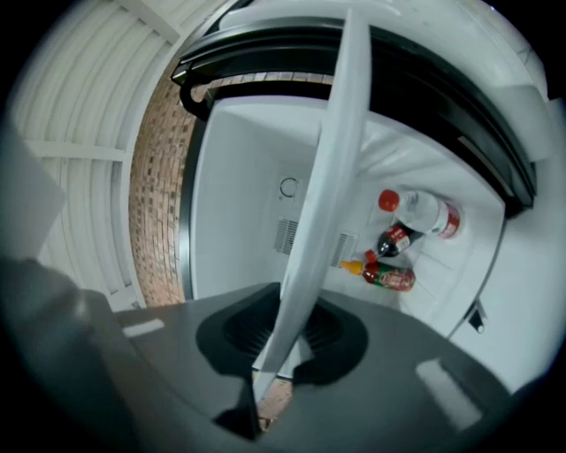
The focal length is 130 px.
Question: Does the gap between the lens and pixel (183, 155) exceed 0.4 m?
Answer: yes

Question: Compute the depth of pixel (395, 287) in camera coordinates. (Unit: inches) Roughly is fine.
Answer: 9

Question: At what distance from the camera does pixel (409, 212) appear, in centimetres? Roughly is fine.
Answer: 16

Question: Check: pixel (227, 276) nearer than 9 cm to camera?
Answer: no

